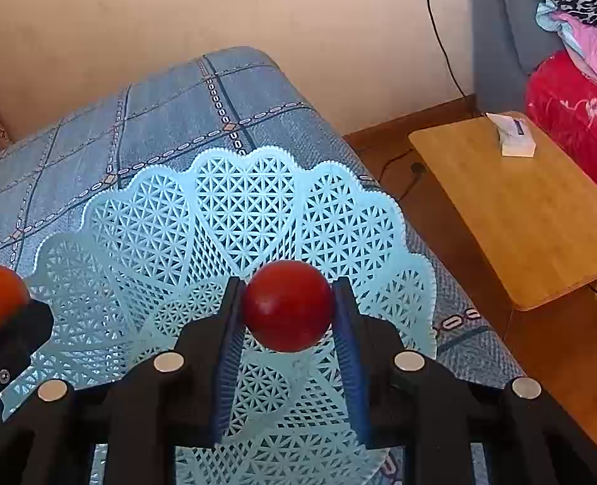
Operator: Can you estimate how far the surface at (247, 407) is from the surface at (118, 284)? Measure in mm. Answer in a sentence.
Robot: The direct distance between the surface at (118, 284) and the surface at (247, 407) works out to 114 mm.
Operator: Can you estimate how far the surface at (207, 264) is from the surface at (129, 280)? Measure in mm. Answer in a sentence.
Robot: The direct distance between the surface at (129, 280) and the surface at (207, 264) works out to 52 mm.
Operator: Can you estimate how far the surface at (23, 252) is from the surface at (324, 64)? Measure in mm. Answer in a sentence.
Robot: The direct distance between the surface at (324, 64) and the surface at (23, 252) works out to 1135 mm.
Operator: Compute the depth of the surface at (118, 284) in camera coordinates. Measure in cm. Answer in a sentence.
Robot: Along the camera's viewing axis, the surface at (118, 284) is 22.6 cm out.
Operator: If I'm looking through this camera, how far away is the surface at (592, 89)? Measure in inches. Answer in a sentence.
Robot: Measured from the camera, the surface at (592, 89) is 33.0 in away.
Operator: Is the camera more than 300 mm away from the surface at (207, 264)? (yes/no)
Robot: no
